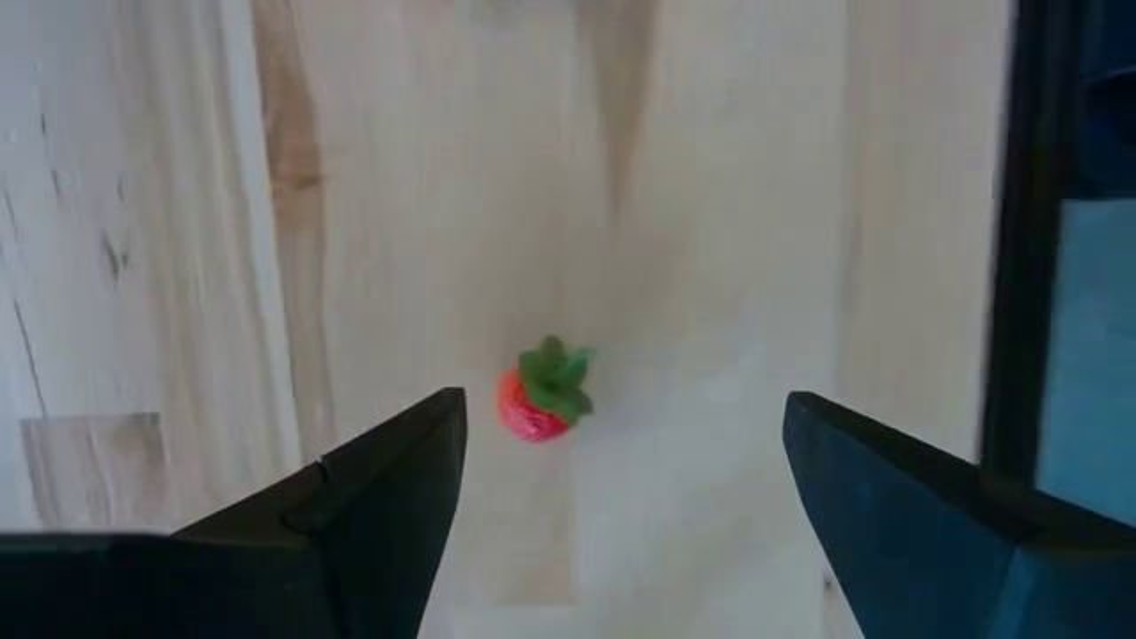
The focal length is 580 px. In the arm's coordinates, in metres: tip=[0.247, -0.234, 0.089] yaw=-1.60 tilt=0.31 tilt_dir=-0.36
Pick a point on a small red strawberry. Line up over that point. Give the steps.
Small red strawberry: at (540, 391)
Where the gripper would land: (581, 373)
Offset right in the picture ≈ -0.013 m
Offset up in the picture ≈ -0.003 m
Picture right, in the arm's axes = (cos(yaw), sin(yaw)) = (cos(-1.60), sin(-1.60)) = (-0.029, -1.000)
Picture up, in the arm's axes = (-sin(yaw), cos(yaw)) = (1.000, -0.029)
Move = offset right × picture right + offset up × picture up = -0.013 × (-0.029, -1.000) + (-0.003) × (1.000, -0.029) = (-0.003, 0.013) m
New position = tip + move = (0.247, -0.234) + (-0.003, 0.013) = (0.244, -0.221) m
Length of the move = √((-0.003)² + 0.013²) = 0.013 m
Lined up before moving (within 0.02 m)? 0.013 < 0.02, so yes
